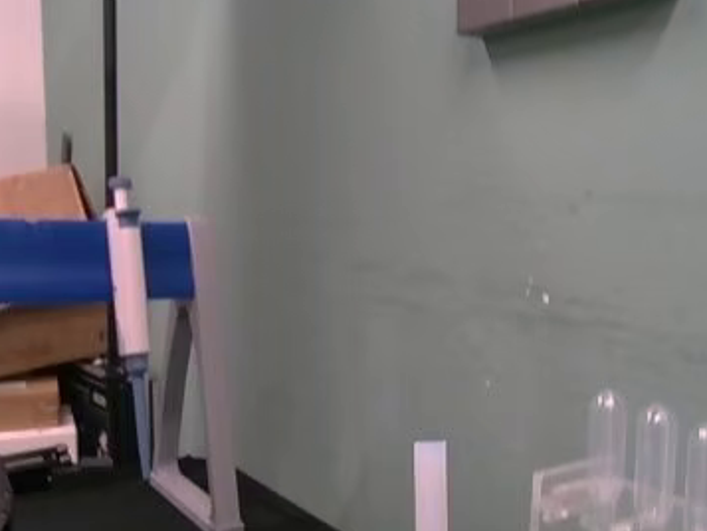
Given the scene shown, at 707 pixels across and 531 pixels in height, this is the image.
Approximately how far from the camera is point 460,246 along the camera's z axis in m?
0.94

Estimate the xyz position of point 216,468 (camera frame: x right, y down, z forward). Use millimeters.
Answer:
(-118, 176, 672)

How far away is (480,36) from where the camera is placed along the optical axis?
35.28 inches

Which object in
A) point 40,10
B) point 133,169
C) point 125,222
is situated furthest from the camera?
point 40,10

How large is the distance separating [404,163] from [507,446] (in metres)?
0.38

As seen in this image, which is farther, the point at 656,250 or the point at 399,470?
the point at 399,470

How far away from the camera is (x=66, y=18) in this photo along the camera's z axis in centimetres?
230.3

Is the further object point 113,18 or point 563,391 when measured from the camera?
point 113,18

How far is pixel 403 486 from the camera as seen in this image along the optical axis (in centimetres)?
104.9

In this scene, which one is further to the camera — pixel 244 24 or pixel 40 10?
pixel 40 10

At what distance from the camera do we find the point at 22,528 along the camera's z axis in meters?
0.68

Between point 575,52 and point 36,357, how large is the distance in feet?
4.83

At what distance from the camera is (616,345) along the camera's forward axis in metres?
0.76

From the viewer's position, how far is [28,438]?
1.64m

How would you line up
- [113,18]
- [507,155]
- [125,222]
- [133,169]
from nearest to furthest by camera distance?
[125,222]
[507,155]
[113,18]
[133,169]

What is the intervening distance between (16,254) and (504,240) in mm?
508

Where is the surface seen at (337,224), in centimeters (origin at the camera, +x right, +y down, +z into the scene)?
(-2.3, -5.9, 116.0)

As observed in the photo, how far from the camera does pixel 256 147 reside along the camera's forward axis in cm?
135.6

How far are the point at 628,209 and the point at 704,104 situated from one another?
11.8 centimetres

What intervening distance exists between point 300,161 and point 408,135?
274 mm

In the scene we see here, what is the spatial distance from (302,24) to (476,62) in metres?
0.40

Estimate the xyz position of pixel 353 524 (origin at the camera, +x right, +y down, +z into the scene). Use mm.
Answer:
(0, 389, 1156)

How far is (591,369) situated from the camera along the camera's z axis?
78.4cm
